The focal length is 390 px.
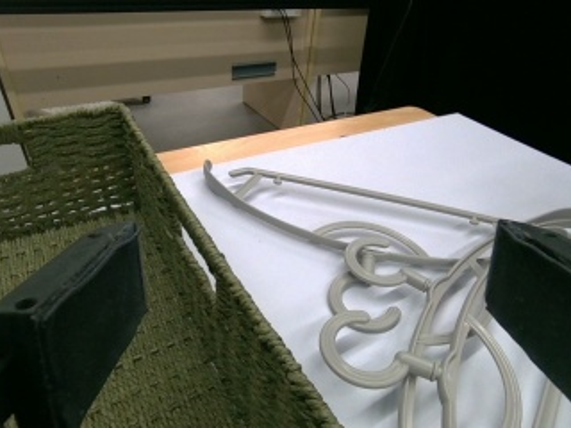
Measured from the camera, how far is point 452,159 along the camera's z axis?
0.589 m

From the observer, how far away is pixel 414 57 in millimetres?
1482

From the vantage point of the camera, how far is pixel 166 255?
32.8 cm

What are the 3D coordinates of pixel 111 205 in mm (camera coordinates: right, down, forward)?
(-178, -8, 390)

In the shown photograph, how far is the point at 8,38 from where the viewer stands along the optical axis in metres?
1.094

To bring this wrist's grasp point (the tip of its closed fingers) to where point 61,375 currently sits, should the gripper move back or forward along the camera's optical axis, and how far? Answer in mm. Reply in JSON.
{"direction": "back", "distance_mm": 52}

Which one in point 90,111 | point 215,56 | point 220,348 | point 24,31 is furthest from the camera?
point 215,56

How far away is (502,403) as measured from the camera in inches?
10.95

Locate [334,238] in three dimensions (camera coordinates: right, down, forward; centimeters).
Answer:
(5.1, 2.5, 40.9)

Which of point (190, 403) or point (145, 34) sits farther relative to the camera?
point (145, 34)

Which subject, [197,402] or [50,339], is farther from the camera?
[197,402]

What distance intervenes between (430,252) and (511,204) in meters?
0.174

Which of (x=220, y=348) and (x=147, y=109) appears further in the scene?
(x=147, y=109)

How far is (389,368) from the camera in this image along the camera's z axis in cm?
26.3

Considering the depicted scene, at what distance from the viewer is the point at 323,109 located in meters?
1.954

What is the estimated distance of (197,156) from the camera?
0.549 m

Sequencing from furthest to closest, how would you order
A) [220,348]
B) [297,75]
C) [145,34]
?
[297,75], [145,34], [220,348]

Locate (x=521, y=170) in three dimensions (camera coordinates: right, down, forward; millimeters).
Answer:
(351, -65, 581)

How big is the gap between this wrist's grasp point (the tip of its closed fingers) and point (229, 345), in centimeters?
13.7

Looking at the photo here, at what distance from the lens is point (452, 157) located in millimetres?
593

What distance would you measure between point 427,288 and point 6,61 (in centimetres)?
134.3

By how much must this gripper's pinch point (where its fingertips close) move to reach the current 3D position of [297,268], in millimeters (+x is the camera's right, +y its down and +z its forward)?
(4, 45, 254)

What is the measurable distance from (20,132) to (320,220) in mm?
296

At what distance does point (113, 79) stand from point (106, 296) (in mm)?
1452

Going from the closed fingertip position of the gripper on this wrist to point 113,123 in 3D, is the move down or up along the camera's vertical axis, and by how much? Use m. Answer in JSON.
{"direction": "up", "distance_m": 0.090}

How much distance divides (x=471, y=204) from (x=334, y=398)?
0.332 meters

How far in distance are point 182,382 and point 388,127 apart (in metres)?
0.540
